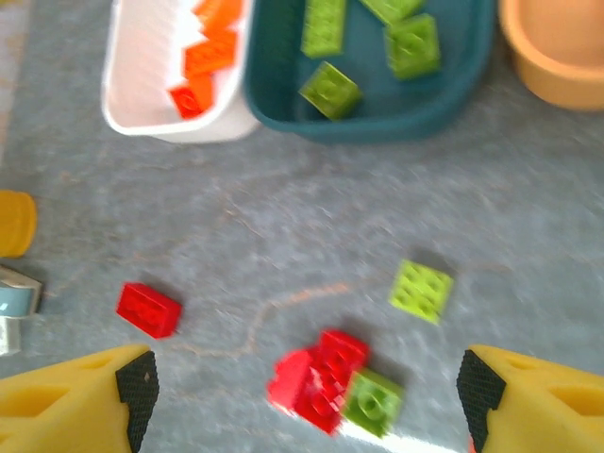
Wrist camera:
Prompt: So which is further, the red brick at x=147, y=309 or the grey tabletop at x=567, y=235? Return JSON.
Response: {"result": "red brick"}

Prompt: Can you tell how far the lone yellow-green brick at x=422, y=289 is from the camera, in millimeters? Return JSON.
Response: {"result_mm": 241}

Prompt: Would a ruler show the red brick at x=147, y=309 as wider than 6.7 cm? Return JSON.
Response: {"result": false}

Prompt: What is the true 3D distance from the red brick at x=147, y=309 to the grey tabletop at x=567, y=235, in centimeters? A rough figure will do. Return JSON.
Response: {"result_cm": 34}

